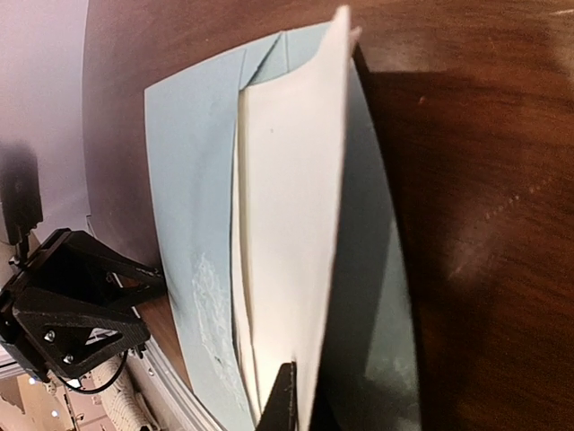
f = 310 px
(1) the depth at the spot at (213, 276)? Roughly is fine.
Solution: Roughly 12 cm from the viewpoint.
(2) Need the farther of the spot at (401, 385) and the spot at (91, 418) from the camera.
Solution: I'd go with the spot at (91, 418).
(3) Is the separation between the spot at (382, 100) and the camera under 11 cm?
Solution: yes
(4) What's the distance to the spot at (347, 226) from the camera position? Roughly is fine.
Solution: The spot at (347, 226) sits about 7 cm away.
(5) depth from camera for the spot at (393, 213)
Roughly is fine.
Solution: About 6 cm.
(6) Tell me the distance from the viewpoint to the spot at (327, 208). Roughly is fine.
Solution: Roughly 7 cm from the viewpoint.
